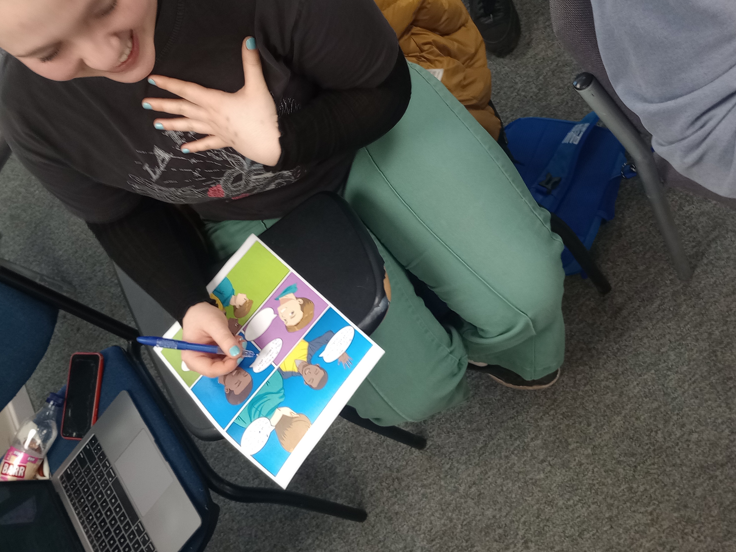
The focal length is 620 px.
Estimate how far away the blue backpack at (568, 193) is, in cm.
136.3
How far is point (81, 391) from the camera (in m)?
1.194
